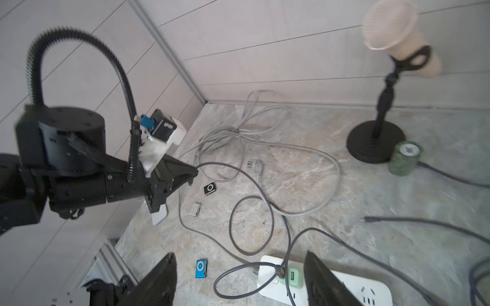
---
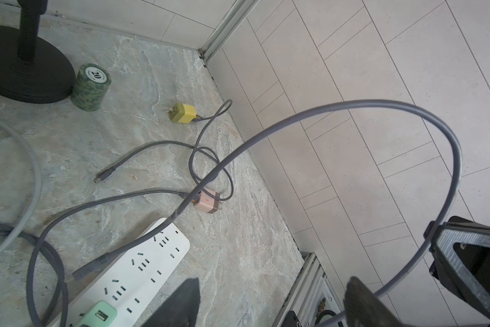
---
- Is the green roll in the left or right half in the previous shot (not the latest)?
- right
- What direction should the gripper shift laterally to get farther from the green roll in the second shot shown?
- right
